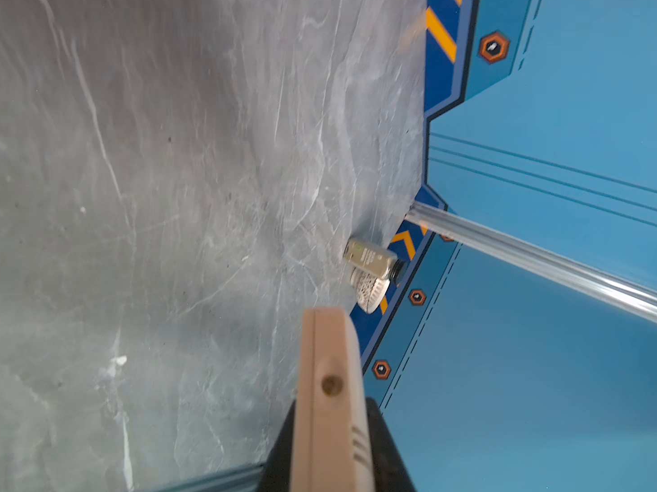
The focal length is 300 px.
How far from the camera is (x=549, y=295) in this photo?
2.355ft

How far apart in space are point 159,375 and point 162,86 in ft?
0.787

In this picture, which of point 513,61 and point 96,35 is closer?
point 96,35

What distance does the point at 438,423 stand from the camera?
659mm

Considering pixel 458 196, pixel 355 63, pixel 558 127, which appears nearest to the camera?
pixel 355 63

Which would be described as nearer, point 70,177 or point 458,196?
point 70,177

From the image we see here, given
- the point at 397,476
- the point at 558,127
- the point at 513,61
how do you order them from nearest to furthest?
the point at 397,476 < the point at 513,61 < the point at 558,127

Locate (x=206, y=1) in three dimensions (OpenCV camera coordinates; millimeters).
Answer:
(-82, -154, 204)

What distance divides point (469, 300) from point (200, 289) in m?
0.673

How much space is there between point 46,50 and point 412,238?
81.9 centimetres

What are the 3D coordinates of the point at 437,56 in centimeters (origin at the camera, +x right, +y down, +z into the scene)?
(18.8, -30.5, 51.3)

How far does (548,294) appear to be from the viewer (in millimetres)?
719

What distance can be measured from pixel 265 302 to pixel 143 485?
0.732ft

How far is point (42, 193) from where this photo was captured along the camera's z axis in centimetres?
17.2

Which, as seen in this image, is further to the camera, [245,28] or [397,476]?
[245,28]

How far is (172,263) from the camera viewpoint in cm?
26.0

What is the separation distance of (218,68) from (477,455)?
0.764m

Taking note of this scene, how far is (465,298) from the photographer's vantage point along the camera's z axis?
764mm

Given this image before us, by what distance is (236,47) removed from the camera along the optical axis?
0.767 feet

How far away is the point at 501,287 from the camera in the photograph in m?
0.754

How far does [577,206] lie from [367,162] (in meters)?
0.446

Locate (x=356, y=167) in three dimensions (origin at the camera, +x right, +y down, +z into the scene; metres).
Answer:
(0.043, -0.113, 0.464)

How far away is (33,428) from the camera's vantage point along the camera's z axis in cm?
21.8
